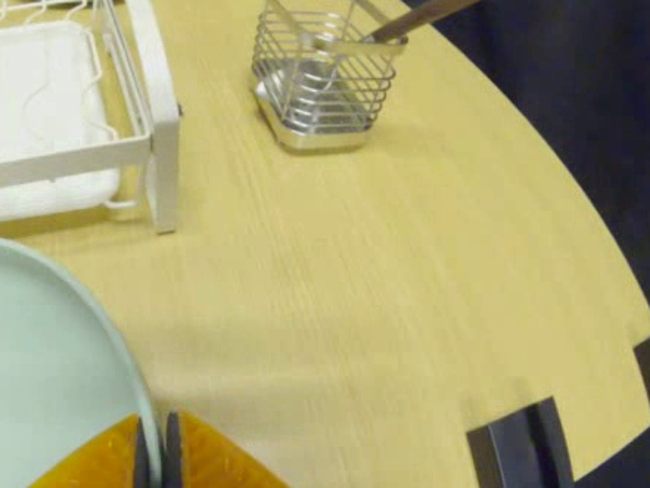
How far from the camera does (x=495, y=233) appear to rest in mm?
332

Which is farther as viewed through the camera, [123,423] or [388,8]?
[388,8]

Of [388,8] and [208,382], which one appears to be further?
[388,8]

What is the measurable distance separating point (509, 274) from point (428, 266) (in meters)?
0.066

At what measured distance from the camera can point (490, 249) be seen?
31.9 cm

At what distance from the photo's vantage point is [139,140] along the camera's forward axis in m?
0.196

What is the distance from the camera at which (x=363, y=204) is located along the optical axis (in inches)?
12.37

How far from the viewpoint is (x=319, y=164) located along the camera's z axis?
32.7 centimetres

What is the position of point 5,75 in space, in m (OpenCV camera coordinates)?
(-0.244, -0.159, 0.293)

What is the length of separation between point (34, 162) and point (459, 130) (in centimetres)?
34.0

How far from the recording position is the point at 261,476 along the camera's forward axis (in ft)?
0.345

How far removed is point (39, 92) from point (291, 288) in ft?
0.814

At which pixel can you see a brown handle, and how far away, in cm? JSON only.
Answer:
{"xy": [445, 5], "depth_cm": 23.7}

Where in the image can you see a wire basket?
(323,78)

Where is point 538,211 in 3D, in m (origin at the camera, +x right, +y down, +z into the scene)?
(0.181, -0.028, 0.362)

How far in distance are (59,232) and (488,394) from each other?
0.268 m

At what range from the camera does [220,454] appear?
0.115m

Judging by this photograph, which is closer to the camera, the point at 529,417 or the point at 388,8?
the point at 529,417

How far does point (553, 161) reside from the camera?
1.366ft

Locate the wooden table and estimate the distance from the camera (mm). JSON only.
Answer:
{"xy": [388, 283], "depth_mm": 279}
